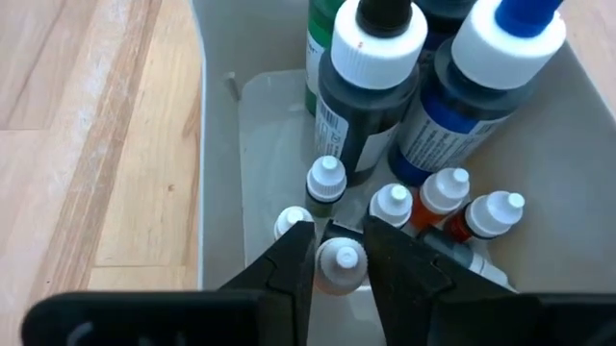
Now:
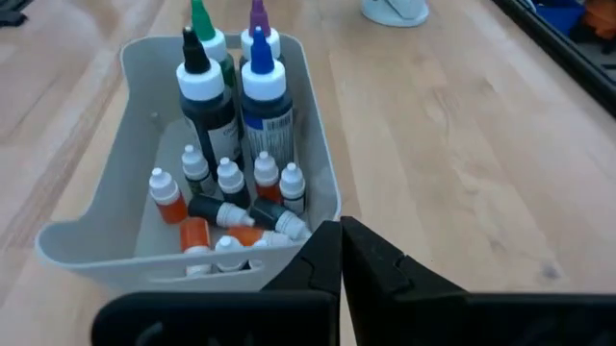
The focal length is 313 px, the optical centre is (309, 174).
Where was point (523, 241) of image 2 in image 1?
out of view
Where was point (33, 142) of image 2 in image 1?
[47, 124]
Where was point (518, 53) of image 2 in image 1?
out of view
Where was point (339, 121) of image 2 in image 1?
hidden
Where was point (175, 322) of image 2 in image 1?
on the gripper
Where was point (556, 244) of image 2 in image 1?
out of view
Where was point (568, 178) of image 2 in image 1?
out of view
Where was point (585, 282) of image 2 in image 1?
out of view
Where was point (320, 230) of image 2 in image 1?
on the gripper
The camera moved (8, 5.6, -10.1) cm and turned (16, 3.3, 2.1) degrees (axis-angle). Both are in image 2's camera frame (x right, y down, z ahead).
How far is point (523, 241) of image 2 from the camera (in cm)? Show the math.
Same point in image 1: out of view, so can't triangulate
Estimated depth ≈ 23.4 cm
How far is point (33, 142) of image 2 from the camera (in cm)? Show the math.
Same point in image 1: (47, 124)
Lens distortion: small
With the camera's turn undone = (47, 124) rotated by (-16, -3.3, -2.1) degrees = (15, 222)
Parallax in y = 222 - 142 = 80 px
Pixels from centre = 222 - 174 = 48 px
Depth = (focal length * move down - pixels from centre * move ahead) / parallax = (313 * 5.6 - 48 * (-10.1)) / 80 = (1752.8 - (-484.8)) / 80 = 2237.6 / 80 = 28.0 cm
